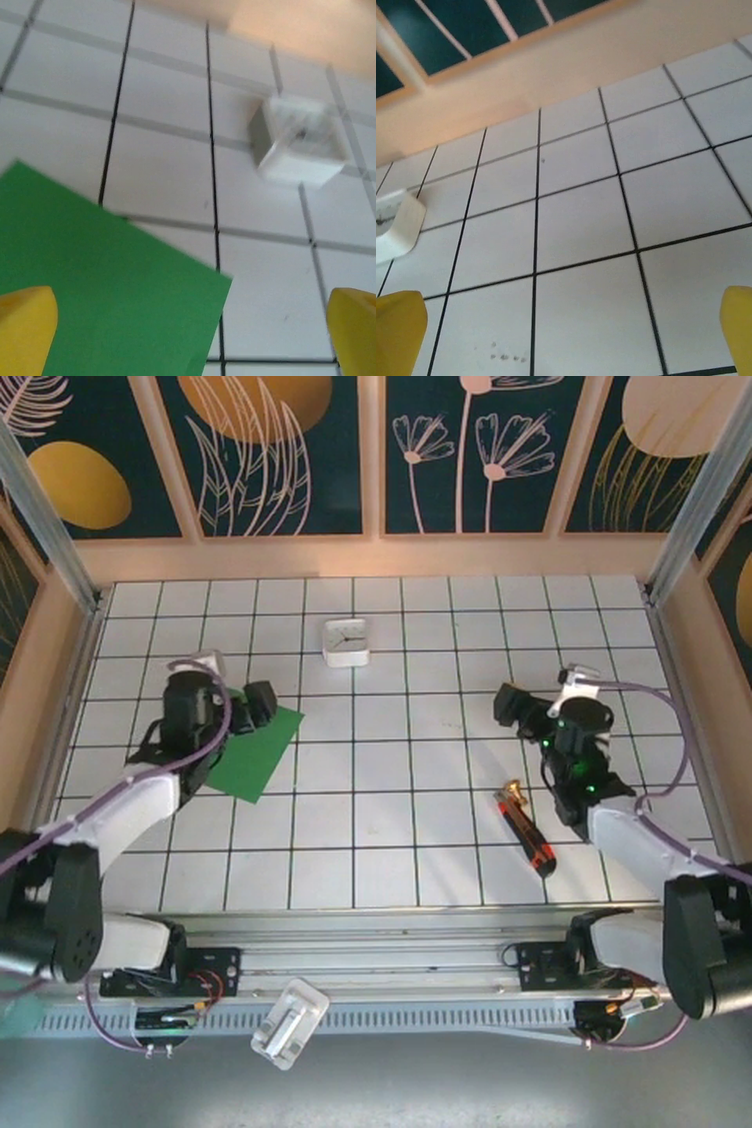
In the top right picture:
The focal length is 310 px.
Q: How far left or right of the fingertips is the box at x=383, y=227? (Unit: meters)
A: 0.230 m left
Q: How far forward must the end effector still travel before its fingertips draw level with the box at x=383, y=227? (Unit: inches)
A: 10.0 in
